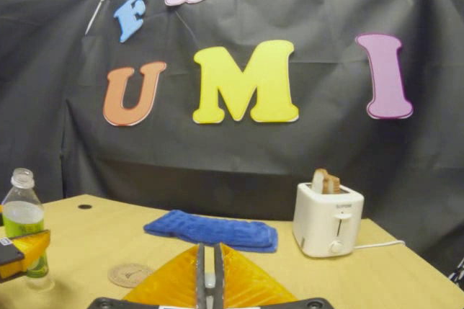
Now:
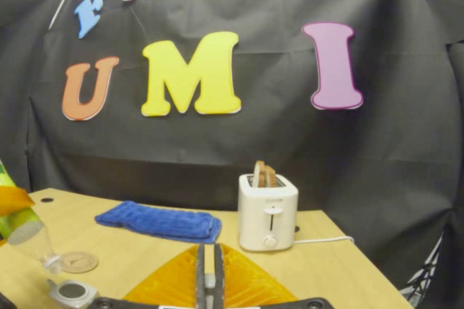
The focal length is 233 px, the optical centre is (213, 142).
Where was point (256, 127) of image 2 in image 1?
[313, 136]
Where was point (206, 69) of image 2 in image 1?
[262, 77]
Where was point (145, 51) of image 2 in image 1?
[196, 57]
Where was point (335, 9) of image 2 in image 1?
[381, 20]
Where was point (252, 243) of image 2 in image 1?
[318, 249]
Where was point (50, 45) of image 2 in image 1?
[88, 48]
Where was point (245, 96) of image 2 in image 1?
[302, 105]
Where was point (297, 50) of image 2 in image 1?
[351, 60]
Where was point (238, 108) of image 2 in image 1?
[296, 117]
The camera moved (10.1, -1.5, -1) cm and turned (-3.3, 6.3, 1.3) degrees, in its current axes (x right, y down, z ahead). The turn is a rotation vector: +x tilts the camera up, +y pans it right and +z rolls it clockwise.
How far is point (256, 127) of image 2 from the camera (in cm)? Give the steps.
In image 1: (313, 136)
Lens distortion: too large to triangulate
Estimated depth: about 69.1 cm
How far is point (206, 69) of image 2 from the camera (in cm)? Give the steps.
In image 1: (262, 77)
Lens distortion: too large to triangulate
Estimated depth: about 74.9 cm
